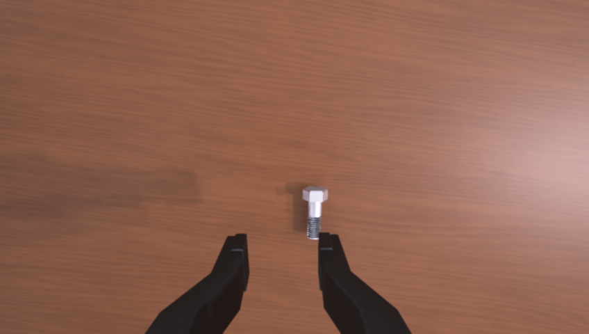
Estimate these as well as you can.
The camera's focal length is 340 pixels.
How would you describe where the spot at (83, 89) is, relative to the fingers, on all three gripper axes? (Unit: cm) Return JSON. Use signs: + is right and up and forward.
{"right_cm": -13.9, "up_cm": 7.0, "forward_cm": 8.9}
Tell me whether the bolt at pixel (314, 209) sits left of the fingers. Return JSON.
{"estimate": false}
Is the bolt at pixel (314, 209) beyond where the jaws end up after a 13 centimetres advance along their pointing direction? Return JSON.
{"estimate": false}
What does the arm have to do, in the gripper's frame, to bring its fingertips to the spot at (476, 36)? (Unit: cm) Return JSON. Count right and up and forward as positive.
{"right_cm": 13.2, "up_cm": 10.4, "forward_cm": 10.3}
wrist view, how much up or down to line the jaws with the spot at (52, 318)? (Unit: cm) Return JSON. Count up as positive.
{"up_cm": -9.9}
Is the gripper more to the left than the spot at (52, 318) is? Return JSON.
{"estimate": false}
how far ahead along the gripper direction is the spot at (52, 318)
(Unit: cm) Return JSON.
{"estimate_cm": 5.6}
